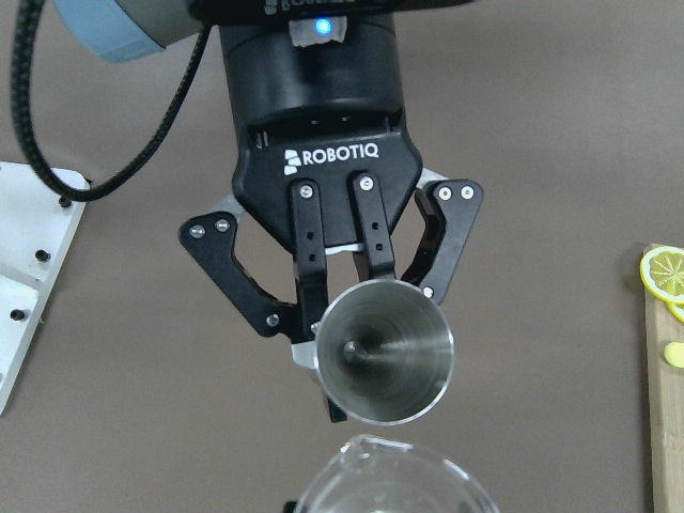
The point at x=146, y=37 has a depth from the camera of 29 cm.
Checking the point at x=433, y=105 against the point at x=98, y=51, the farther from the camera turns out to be the point at x=433, y=105.
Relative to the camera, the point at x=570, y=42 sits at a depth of 61 cm.
